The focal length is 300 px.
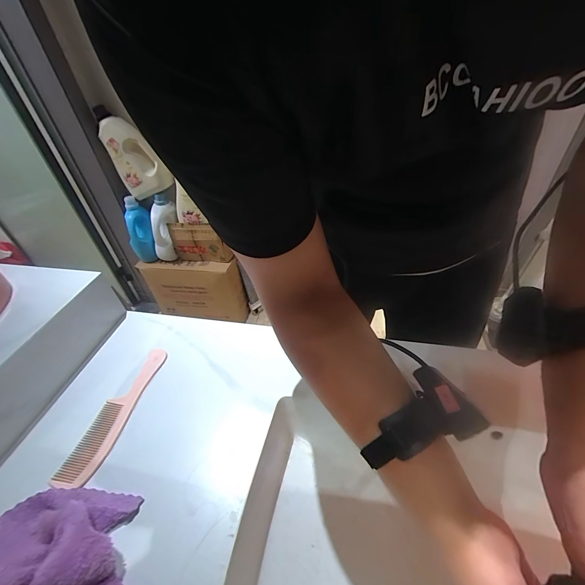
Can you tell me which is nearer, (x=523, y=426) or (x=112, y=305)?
(x=523, y=426)

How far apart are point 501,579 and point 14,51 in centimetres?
179.5

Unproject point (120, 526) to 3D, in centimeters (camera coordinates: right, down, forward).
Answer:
(-19.2, 26.1, 33.6)

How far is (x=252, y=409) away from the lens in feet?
1.520

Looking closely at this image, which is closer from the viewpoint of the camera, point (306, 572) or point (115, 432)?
point (306, 572)

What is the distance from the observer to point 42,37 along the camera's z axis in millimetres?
1060

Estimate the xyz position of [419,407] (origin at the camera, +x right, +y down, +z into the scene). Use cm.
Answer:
(11.7, 10.6, 27.8)

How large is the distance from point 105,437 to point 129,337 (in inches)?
7.26

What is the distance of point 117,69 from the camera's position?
207 mm

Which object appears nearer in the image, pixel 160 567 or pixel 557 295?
pixel 557 295

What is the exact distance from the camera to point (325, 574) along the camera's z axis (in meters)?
0.373

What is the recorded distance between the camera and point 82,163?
1478mm

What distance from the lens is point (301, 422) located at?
1.485 ft

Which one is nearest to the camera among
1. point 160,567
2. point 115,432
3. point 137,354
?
point 160,567

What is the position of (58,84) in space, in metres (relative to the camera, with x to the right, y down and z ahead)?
(-0.917, -0.816, 1.185)

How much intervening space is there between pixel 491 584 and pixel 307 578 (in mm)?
238

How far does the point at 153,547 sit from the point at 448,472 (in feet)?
1.031

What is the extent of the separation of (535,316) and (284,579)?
403mm

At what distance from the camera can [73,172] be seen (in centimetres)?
149.2

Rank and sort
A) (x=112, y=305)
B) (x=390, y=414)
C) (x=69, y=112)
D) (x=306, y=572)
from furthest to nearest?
(x=69, y=112) > (x=112, y=305) > (x=306, y=572) > (x=390, y=414)

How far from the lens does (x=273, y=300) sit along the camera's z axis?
31.3 cm

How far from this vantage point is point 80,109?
1.239 meters

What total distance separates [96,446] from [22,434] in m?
0.132
